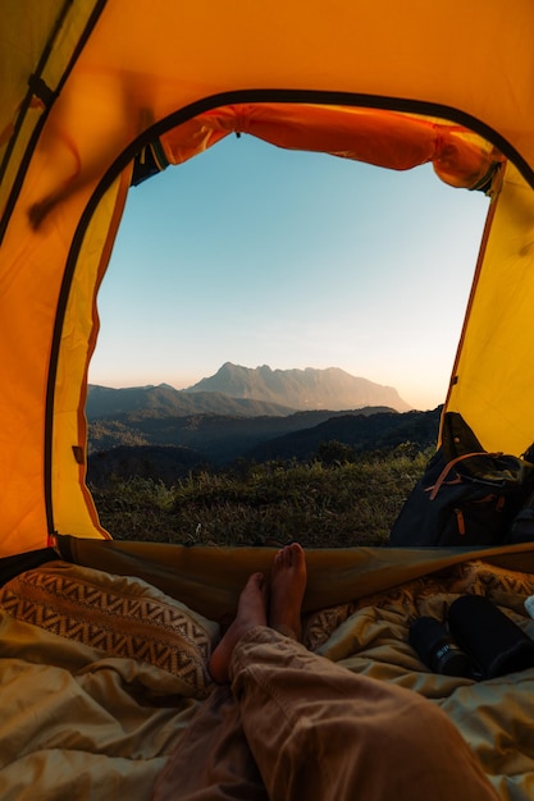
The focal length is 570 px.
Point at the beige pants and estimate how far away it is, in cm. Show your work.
Pixel: (318, 737)
Endpoints: (192, 724), (474, 758)
Span in pixels = √((474 - 192)² + (758 - 724)²) = 284 px
Real span ≈ 40.0 cm
Distance = focal length · real span / span in pixels = 570 · 40.0 / 284 = 80.3 cm
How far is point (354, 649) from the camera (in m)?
1.162
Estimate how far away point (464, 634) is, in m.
1.150
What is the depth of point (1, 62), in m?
1.087
